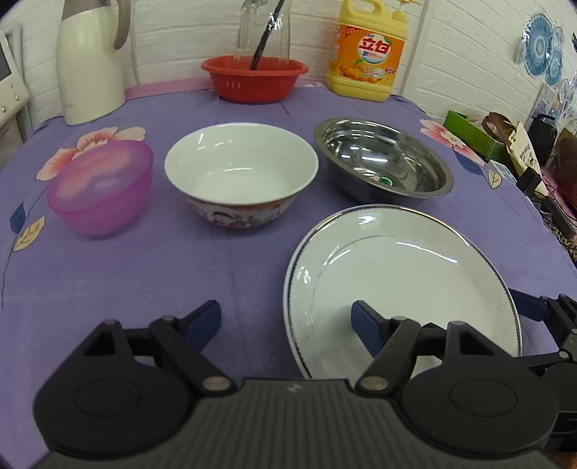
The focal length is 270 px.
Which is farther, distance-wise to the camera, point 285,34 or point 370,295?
point 285,34

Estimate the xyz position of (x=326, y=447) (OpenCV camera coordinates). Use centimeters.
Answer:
(0.6, 4.0, 4.0)

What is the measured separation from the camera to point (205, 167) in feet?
0.709

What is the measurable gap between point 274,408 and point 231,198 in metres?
0.185

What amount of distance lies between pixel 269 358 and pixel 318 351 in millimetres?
29

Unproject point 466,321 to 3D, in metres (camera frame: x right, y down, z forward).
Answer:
(0.130, 0.063, 0.171)

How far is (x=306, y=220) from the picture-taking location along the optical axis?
0.226 m

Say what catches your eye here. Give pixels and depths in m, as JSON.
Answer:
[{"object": "white plate", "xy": [400, 289], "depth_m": 0.186}, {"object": "purple cloth", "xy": [173, 274], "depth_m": 0.172}]

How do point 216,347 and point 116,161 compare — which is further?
point 116,161

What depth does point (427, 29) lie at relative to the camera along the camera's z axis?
482 millimetres

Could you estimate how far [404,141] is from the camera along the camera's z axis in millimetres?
277

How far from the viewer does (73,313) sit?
13.3cm

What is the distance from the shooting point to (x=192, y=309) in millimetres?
158

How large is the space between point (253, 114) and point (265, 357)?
0.342 metres

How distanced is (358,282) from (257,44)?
404 millimetres

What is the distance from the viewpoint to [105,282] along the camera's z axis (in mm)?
156

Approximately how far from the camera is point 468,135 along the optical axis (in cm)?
67.1

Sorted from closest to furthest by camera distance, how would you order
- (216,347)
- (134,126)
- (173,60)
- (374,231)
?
(216,347), (374,231), (134,126), (173,60)
